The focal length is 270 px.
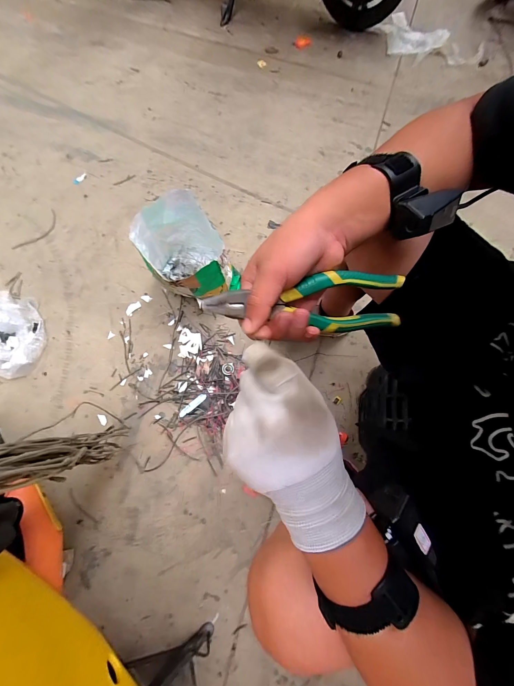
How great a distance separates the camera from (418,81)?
3.506 feet

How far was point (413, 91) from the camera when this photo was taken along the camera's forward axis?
106.1 centimetres

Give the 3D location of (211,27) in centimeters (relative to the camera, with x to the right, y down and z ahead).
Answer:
(-19.8, -136.8, 118.8)

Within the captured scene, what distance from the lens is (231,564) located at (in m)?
0.674

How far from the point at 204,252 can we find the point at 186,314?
20.4 cm

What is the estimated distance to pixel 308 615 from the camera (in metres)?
0.252

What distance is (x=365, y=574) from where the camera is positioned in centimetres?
20.7

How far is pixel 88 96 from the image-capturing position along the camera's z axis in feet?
3.685

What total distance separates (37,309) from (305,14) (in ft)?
5.471

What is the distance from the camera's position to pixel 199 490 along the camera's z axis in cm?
73.0

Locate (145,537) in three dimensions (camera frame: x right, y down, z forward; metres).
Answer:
(-0.286, 0.499, 0.703)

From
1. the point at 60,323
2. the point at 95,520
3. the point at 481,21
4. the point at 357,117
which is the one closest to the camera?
the point at 95,520

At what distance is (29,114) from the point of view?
1115 millimetres

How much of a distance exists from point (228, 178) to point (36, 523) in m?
1.110

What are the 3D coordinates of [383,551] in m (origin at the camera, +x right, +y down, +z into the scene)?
(0.098, 0.162, 0.213)

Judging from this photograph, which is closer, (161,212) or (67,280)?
(161,212)

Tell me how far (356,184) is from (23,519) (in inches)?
31.29

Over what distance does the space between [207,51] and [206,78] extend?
0.143 m

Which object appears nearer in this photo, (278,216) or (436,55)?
(278,216)

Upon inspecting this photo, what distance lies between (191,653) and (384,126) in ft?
5.508

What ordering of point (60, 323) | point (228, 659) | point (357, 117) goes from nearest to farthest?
point (228, 659), point (60, 323), point (357, 117)

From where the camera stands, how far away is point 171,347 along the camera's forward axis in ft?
2.739

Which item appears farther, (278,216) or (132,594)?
(278,216)
